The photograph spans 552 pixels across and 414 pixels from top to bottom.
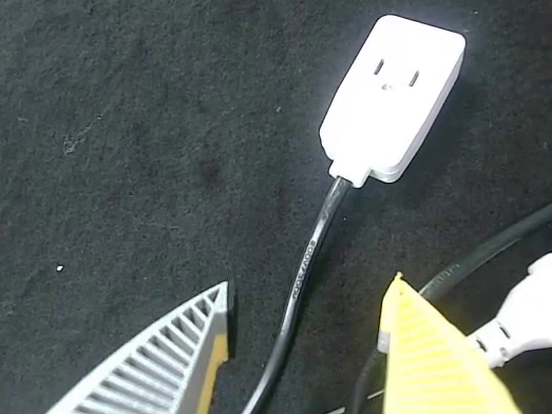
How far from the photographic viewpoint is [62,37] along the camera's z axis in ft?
0.700

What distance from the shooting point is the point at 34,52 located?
21.5cm

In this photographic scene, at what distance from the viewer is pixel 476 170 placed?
0.158 meters

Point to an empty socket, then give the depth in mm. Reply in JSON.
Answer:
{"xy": [392, 96], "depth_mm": 152}

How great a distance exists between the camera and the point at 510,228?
150 millimetres

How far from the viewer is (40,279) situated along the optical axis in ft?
0.592

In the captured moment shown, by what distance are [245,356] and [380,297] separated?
0.048 metres

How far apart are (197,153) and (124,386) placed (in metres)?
0.108

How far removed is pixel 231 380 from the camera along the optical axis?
15.5 cm

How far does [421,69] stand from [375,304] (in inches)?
2.94

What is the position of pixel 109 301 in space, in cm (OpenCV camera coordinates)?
(-6.0, 3.4, 17.2)

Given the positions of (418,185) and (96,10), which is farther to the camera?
(96,10)

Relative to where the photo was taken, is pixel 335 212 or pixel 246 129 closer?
pixel 335 212

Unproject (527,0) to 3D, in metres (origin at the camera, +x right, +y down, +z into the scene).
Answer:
(0.087, -0.072, 0.171)

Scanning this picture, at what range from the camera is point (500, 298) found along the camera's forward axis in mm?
146

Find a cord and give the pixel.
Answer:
(311, 242)

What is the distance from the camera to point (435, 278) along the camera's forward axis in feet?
0.494

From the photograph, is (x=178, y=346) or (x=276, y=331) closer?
(x=178, y=346)

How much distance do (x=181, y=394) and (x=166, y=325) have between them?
0.022 meters
